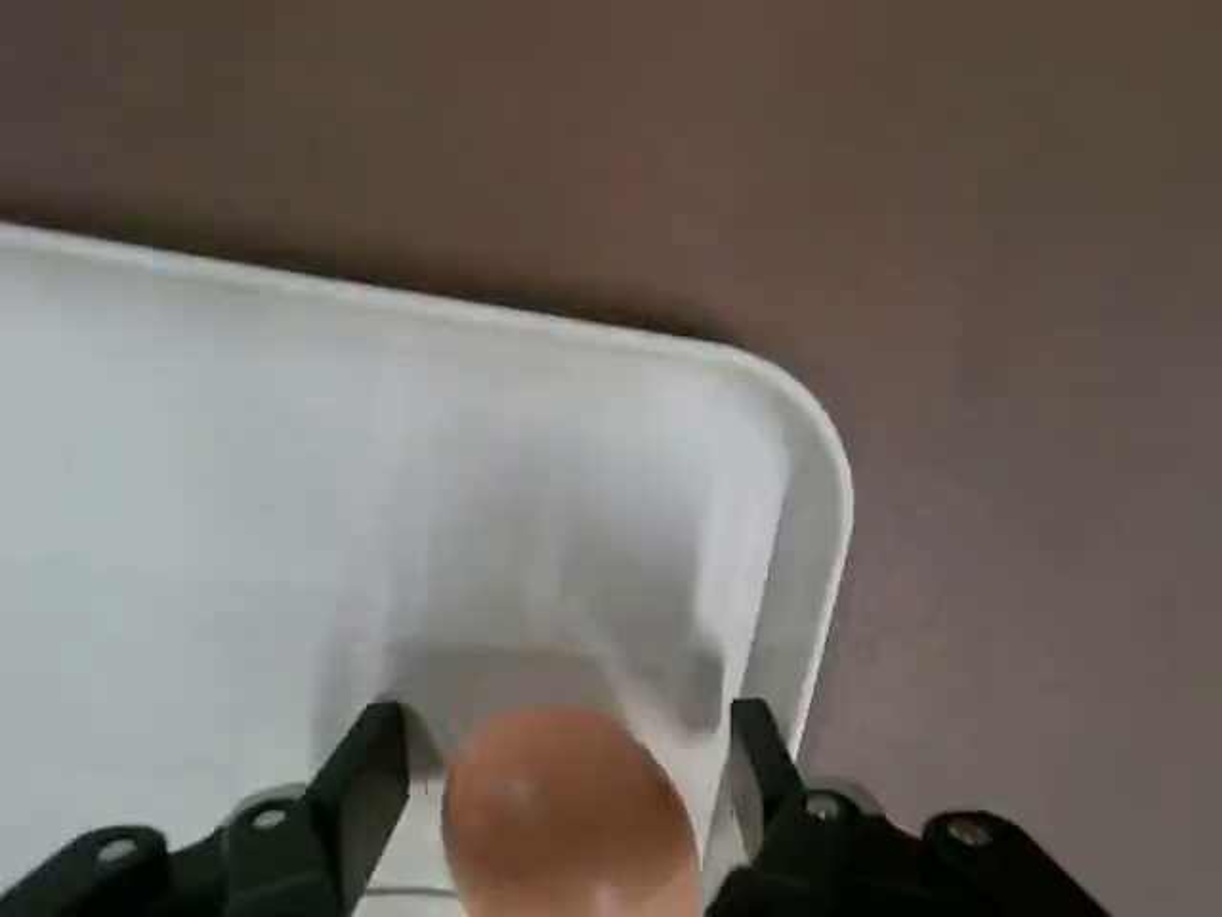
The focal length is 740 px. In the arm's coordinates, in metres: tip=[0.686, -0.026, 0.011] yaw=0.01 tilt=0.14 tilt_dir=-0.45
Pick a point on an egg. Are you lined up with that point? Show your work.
Egg: pixel (566, 822)
Where the gripper would land: (572, 720)
Error right in the picture ≈ -0.003 m
Error up in the picture ≈ -0.003 m
Picture right, in the arm's axes = (cos(yaw), sin(yaw)) = (cos(0.01), sin(0.01)) = (1.000, 0.010)
Picture up, in the arm's axes = (-sin(yaw), cos(yaw)) = (-0.010, 1.000)
Move = error right × picture right + error up × picture up = -0.003 × (1.000, 0.010) + (-0.003) × (-0.010, 1.000) = (-0.003, -0.003) m
New position = tip + move = (0.686, -0.026) + (-0.003, -0.003) = (0.683, -0.029) m
Distance to move = √((-0.003)² + (-0.003)²) = 0.004 m
Lined up (within 0.02 m)? 0.004 < 0.02, so yes
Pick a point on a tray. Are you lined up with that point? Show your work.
Tray: pixel (294, 497)
Where the gripper would land: (572, 720)
Error right in the picture ≈ -0.053 m
Error up in the picture ≈ 0.050 m
Picture right, in the arm's axes = (cos(yaw), sin(yaw)) = (cos(0.01), sin(0.01)) = (1.000, 0.010)
Picture up, in the arm's axes = (-sin(yaw), cos(yaw)) = (-0.010, 1.000)
Move = error right × picture right + error up × picture up = -0.053 × (1.000, 0.010) + 0.050 × (-0.010, 1.000) = (-0.053, 0.049) m
New position = tip + move = (0.686, -0.026) + (-0.053, 0.049) = (0.633, 0.023) m
Distance to move = √((-0.053)² + 0.049²) = 0.072 m
Lined up (within 0.02 m)? 0.072 ≥ 0.02, so no
